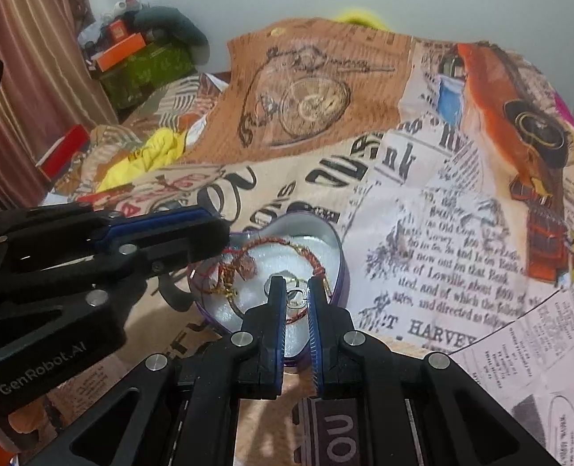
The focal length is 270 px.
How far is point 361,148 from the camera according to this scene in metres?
0.276

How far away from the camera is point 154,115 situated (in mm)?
879

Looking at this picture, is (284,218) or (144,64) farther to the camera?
(144,64)

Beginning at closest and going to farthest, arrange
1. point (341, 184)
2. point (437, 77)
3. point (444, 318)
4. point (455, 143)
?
point (444, 318) → point (341, 184) → point (455, 143) → point (437, 77)

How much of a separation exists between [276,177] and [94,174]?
0.709 meters

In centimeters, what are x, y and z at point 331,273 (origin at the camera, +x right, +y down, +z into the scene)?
(2.7, 2.5, 16.6)

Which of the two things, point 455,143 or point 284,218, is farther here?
point 455,143

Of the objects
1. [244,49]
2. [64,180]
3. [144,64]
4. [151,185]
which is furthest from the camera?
[144,64]

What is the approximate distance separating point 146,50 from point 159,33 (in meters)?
0.122

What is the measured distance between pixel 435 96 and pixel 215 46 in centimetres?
146.2

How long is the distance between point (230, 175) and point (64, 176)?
2.814 ft

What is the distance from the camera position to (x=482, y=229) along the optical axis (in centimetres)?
17.2

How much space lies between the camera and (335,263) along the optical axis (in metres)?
0.167

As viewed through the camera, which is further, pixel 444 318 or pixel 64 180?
pixel 64 180

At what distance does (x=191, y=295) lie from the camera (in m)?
0.204

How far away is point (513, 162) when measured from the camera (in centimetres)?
30.3

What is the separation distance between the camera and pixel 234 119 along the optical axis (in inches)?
19.49

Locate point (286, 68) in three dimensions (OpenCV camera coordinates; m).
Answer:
(-0.003, -0.304, 0.442)

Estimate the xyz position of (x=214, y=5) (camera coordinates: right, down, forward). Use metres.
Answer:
(-0.406, -1.233, 1.066)

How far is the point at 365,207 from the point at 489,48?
1.885ft

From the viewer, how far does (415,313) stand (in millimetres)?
157

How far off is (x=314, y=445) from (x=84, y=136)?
47.92 inches

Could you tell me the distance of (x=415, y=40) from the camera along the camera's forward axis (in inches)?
19.31
